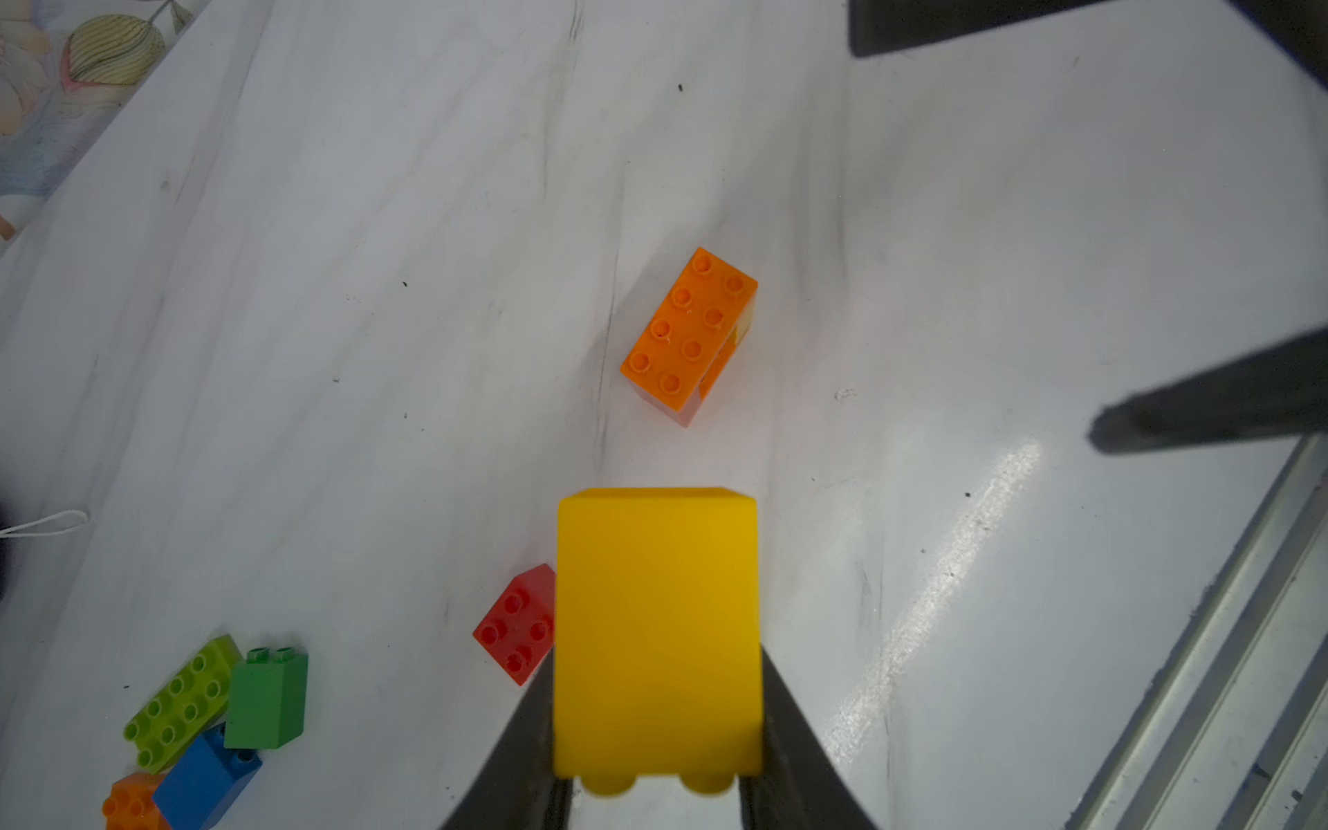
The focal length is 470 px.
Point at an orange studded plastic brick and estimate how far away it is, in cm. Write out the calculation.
Pixel: (687, 327)
Edge pixels: (652, 398), (736, 268)
Size in the image = sqrt((736 - 652)^2 + (398 - 268)^2) = 155 px
Actual size ≈ 6.3 cm
Distance = focal length * actual size / size in the image = 470 * 6.3 / 155 = 19.1 cm
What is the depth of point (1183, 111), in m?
0.25
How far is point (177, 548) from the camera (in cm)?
27.9
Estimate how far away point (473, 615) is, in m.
0.25
